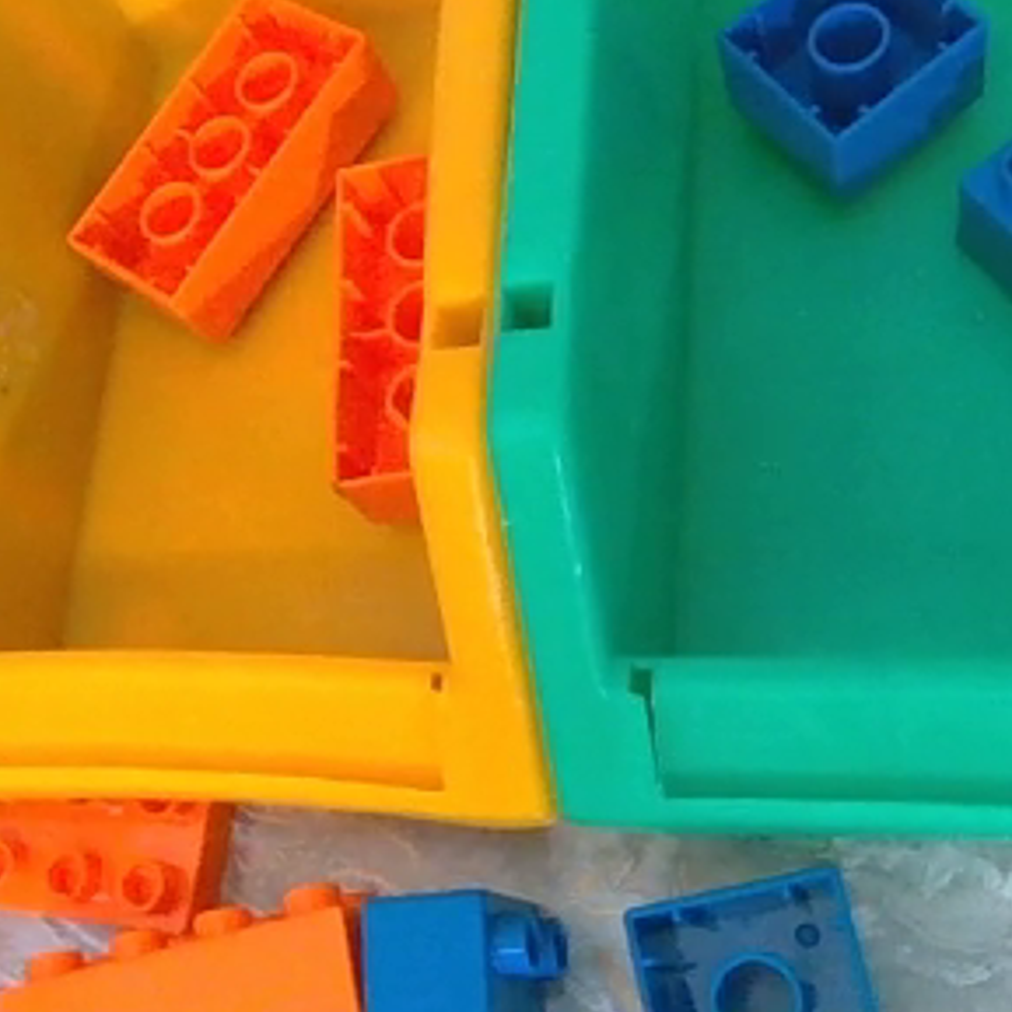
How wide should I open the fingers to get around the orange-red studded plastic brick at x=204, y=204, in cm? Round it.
Approximately 4 cm
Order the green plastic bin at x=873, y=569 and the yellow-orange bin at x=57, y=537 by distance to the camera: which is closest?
The green plastic bin
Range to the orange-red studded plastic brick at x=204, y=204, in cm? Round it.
Approximately 26 cm
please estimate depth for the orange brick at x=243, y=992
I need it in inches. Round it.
Approximately 8 in
